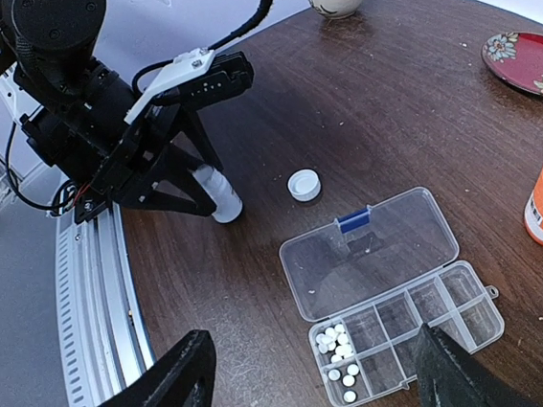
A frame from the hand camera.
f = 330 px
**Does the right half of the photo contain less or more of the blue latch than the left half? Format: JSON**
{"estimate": "more"}

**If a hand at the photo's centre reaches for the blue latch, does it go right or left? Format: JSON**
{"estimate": "right"}

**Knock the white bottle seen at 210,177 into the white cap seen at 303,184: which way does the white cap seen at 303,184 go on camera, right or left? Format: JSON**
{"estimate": "right"}

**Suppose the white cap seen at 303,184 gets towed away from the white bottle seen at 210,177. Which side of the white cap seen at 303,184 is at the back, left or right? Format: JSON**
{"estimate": "left"}

